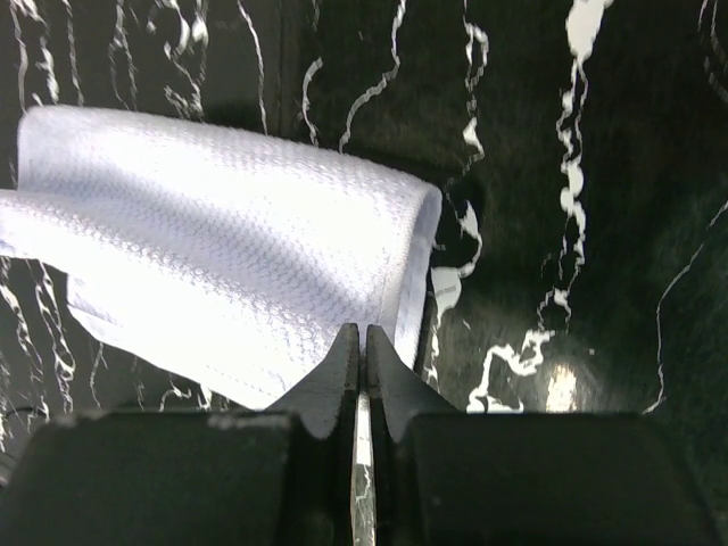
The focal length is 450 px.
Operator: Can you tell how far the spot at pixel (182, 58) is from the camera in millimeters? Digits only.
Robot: 225
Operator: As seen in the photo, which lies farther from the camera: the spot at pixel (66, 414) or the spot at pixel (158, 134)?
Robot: spot at pixel (66, 414)
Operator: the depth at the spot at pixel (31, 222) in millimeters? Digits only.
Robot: 208
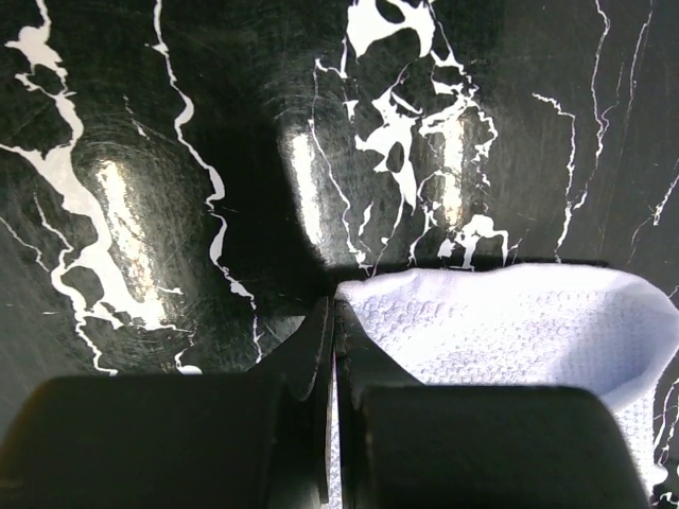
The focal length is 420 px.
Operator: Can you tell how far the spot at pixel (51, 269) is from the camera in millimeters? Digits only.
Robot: 123
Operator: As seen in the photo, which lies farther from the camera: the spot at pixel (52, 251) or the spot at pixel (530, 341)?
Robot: spot at pixel (530, 341)
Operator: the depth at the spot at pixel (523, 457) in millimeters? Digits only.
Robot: 30
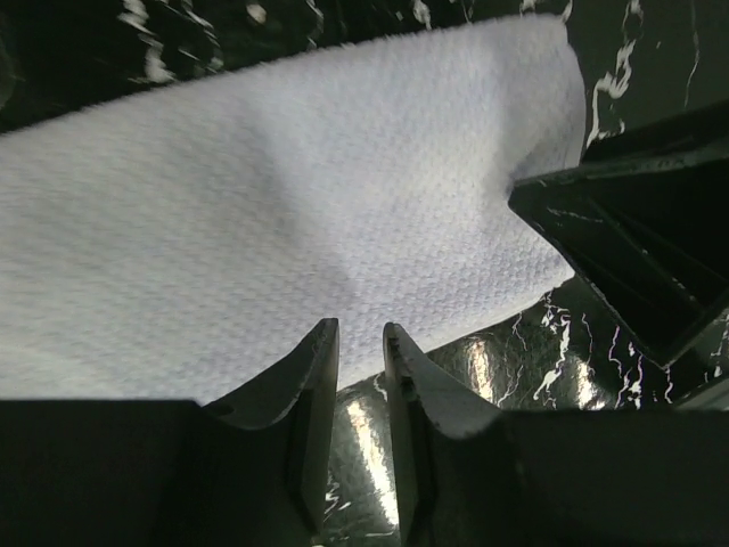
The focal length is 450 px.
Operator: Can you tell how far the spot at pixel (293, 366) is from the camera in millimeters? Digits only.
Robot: 100
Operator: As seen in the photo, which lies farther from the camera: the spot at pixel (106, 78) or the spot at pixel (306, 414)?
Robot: spot at pixel (106, 78)
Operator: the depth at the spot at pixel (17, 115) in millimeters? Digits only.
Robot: 131
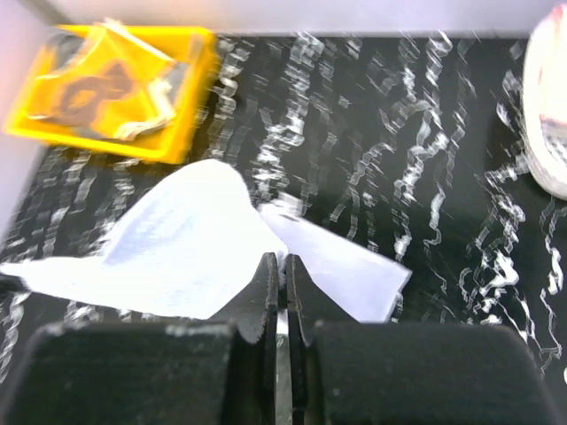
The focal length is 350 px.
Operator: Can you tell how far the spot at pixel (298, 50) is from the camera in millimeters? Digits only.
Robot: 601
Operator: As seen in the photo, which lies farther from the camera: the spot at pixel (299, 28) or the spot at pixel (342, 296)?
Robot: spot at pixel (299, 28)
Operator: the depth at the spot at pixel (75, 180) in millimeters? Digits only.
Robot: 655
